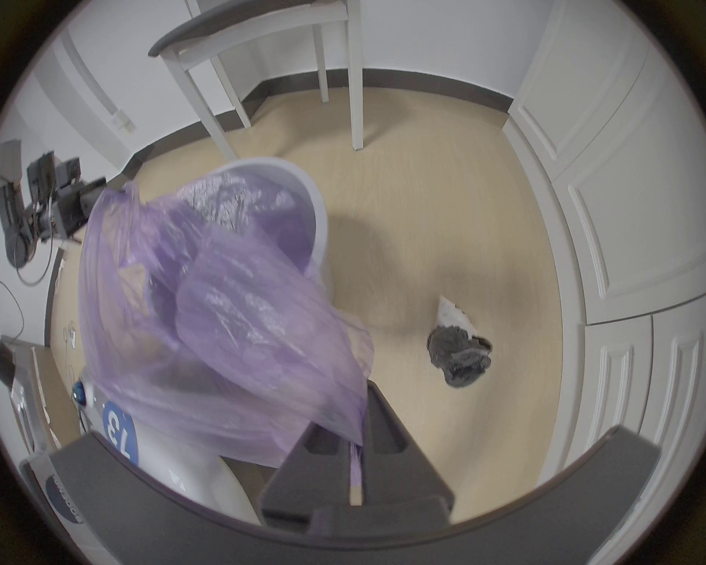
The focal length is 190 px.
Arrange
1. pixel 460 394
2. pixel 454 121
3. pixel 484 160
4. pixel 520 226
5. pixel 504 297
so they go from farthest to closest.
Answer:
pixel 454 121 → pixel 484 160 → pixel 520 226 → pixel 504 297 → pixel 460 394

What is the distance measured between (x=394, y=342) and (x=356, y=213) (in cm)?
29.8

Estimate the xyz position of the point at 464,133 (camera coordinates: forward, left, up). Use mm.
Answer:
(511, -401, 536)

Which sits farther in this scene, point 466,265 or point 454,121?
point 454,121

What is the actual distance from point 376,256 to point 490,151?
59.2 centimetres

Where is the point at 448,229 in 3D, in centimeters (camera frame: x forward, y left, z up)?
(41.2, -22.6, 12.5)

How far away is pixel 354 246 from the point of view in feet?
1.349

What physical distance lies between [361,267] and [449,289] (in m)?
0.194

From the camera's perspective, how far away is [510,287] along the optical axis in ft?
1.213

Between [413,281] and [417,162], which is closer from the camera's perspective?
[413,281]

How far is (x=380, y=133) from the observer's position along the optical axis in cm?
51.2

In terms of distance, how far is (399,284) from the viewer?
0.385 meters

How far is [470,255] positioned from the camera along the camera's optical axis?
0.394 metres

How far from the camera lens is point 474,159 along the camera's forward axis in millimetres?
474

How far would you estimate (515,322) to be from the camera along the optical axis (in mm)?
349

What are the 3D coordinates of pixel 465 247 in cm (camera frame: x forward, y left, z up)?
(39.9, -26.2, 8.2)

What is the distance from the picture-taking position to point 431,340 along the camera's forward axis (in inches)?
12.13

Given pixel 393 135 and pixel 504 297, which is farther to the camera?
pixel 393 135

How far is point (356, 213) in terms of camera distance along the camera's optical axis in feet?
1.418

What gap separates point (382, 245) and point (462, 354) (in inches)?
10.78

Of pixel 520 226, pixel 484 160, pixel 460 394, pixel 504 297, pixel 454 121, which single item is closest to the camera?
pixel 460 394

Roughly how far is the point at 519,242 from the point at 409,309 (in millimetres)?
363

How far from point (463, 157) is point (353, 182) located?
1.218 ft
